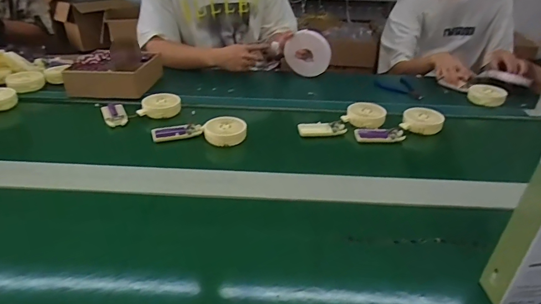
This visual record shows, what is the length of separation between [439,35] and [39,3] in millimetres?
1463

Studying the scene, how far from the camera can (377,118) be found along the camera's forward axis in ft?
3.086

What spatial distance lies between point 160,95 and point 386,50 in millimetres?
898

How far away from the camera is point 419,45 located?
1464mm

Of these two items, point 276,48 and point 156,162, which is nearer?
point 156,162

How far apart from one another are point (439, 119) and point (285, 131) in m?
0.354

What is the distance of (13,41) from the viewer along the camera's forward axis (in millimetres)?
1445

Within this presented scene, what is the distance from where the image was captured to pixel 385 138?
0.877 meters

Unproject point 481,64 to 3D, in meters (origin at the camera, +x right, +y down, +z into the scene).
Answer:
(0.758, -0.316, 1.441)

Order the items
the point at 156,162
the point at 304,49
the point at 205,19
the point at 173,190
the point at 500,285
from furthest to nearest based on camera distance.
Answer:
the point at 205,19 > the point at 304,49 > the point at 156,162 > the point at 173,190 > the point at 500,285

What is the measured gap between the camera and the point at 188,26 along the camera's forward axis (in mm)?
1330

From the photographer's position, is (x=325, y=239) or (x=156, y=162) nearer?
(x=325, y=239)

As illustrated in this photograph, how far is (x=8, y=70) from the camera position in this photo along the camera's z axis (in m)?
1.089

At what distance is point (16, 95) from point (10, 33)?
23.17 inches

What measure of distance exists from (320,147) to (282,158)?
8.9 cm

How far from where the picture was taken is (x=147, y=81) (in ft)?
3.544

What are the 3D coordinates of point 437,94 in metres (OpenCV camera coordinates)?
(0.496, -0.171, 1.192)

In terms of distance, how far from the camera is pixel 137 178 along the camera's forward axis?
0.777 meters

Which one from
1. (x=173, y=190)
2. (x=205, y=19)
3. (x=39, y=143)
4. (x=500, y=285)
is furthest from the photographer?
(x=205, y=19)

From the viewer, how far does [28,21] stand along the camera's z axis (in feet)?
4.815

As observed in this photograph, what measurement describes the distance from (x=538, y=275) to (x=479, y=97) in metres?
0.690

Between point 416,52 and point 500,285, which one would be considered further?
point 416,52

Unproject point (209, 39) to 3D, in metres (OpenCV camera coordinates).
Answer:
(-0.208, -0.381, 1.362)
